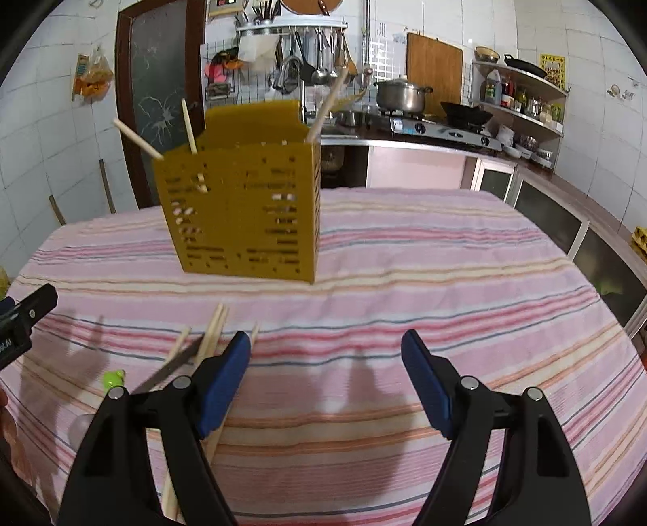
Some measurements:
- lens-to-bench at (445, 283) distance: 23.1 cm
- distance camera to the holder at (247, 211): 20.1 cm
- less depth (the spot at (394, 203) vs the spot at (432, 467)): The spot at (432, 467)
- which farther the spot at (398, 183) vs the spot at (497, 286): The spot at (398, 183)
